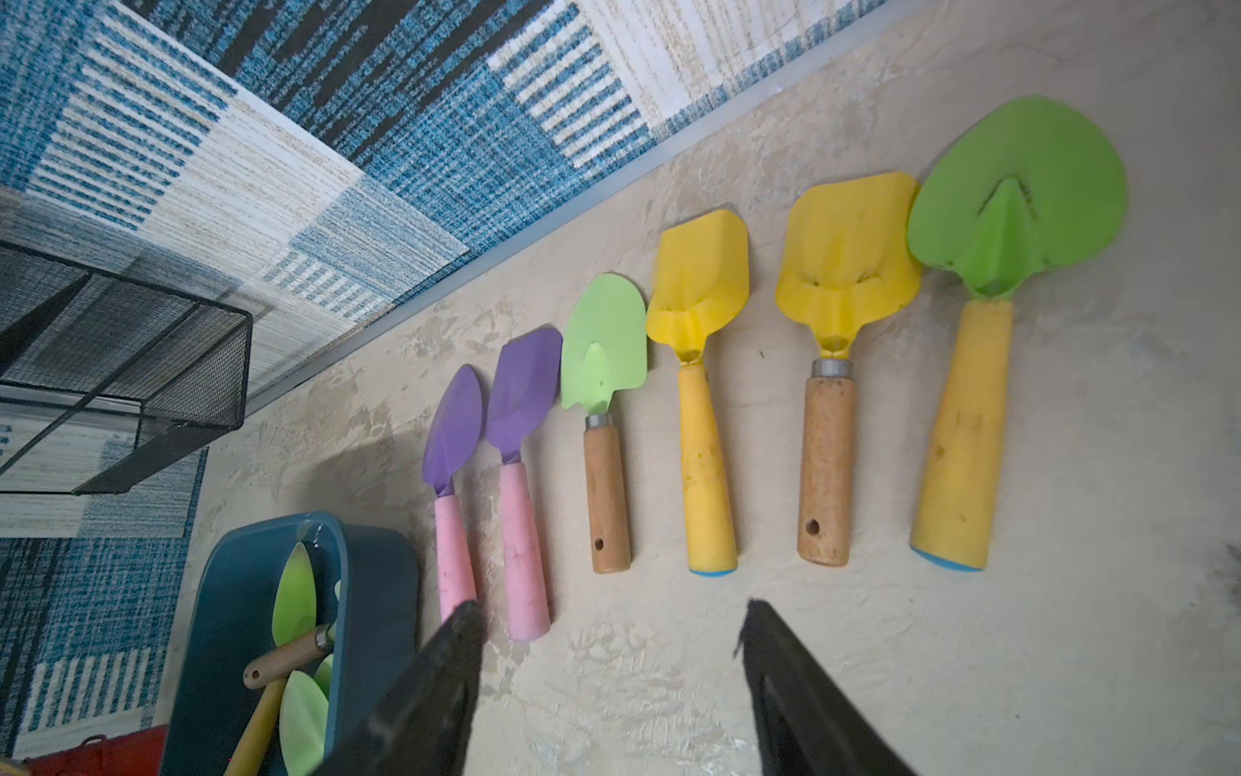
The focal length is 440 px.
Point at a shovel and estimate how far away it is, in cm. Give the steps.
Position in the image: (850, 276)
Edges: (798, 552), (868, 177)
Apparent size = sqrt((868 - 798)^2 + (552 - 177)^2) = 381 px
Physical size: about 18.6 cm
Distance = focal length * physical size / apparent size = 440 * 18.6 / 381 = 21.5 cm
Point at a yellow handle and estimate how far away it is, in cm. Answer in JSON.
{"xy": [708, 510], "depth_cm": 22.1}
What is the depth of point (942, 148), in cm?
22.7
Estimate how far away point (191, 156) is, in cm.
33.0
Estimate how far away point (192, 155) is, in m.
0.33
